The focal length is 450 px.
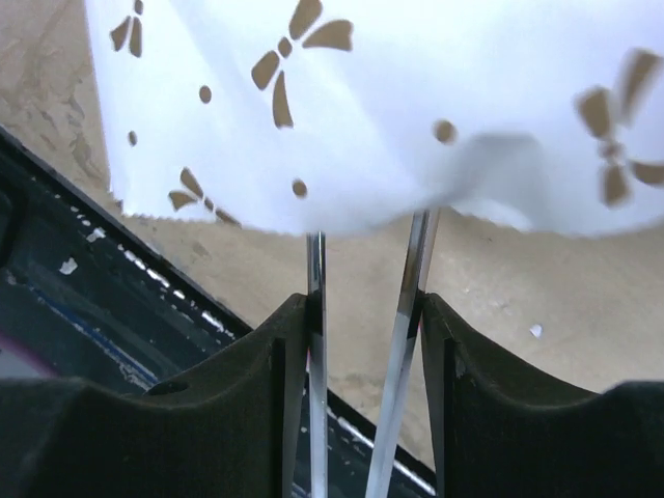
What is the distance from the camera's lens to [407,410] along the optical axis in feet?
0.73

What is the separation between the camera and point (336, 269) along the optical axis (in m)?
0.21

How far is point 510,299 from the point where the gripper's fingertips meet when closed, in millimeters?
76

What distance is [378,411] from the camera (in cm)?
22.9

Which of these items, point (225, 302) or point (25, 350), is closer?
point (225, 302)

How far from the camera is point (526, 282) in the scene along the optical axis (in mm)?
182

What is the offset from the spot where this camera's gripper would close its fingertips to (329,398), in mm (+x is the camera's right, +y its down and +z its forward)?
(-13, 61, 86)

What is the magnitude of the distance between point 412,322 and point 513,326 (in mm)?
66

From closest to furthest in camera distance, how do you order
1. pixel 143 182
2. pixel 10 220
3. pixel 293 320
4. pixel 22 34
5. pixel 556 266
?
pixel 143 182 < pixel 293 320 < pixel 556 266 < pixel 22 34 < pixel 10 220

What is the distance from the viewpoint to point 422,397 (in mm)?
218

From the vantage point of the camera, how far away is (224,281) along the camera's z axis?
22.9cm

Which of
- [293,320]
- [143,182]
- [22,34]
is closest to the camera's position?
[143,182]

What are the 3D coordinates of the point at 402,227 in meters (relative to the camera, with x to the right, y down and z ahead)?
(0.030, -0.009, 0.191)

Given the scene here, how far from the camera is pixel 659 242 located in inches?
6.31

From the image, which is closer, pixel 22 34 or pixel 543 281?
pixel 543 281

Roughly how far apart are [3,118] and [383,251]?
20.0 centimetres

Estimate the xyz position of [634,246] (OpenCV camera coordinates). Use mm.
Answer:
(118, -1, 164)

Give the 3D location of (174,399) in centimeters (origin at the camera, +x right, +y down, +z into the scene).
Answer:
(-2.2, 2.2, 6.6)

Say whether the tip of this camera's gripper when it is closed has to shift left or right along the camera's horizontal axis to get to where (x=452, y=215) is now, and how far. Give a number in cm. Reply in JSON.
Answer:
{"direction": "right", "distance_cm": 3.9}

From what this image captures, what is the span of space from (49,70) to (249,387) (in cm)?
21.2

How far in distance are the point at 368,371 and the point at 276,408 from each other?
13.5cm

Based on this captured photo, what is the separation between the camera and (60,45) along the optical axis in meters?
0.21

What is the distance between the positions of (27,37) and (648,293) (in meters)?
0.29

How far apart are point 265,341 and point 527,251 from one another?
0.12m

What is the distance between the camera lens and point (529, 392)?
6.7 centimetres

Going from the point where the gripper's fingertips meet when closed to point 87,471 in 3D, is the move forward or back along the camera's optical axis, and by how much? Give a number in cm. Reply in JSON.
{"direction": "back", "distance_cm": 11.0}

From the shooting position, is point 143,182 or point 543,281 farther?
point 543,281
